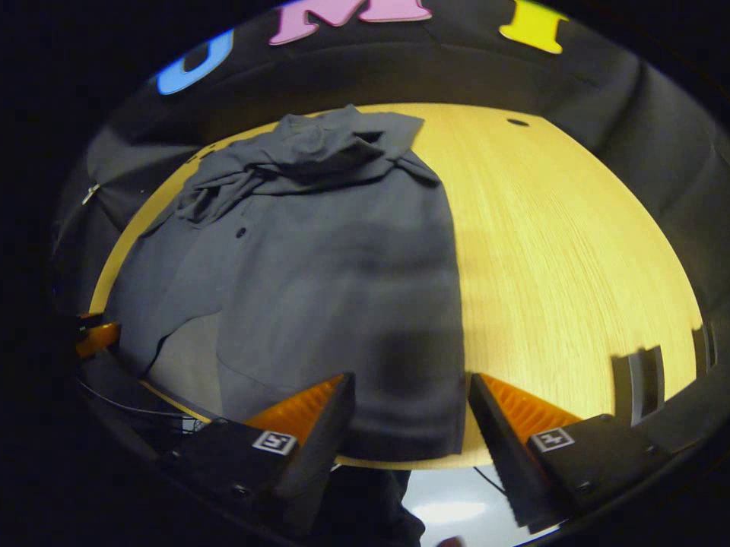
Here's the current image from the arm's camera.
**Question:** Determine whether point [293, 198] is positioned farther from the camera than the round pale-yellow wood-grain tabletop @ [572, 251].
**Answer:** Yes.

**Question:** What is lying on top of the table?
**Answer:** A dark grey garment

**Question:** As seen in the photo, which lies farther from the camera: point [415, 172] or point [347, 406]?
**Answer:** Point [415, 172].

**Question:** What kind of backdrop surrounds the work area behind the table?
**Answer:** It is surrounded by dark, wrinkled fabric with colourful letters on it.

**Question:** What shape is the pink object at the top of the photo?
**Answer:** Like a capital letter M

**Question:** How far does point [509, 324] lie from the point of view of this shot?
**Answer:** 5.7 inches.

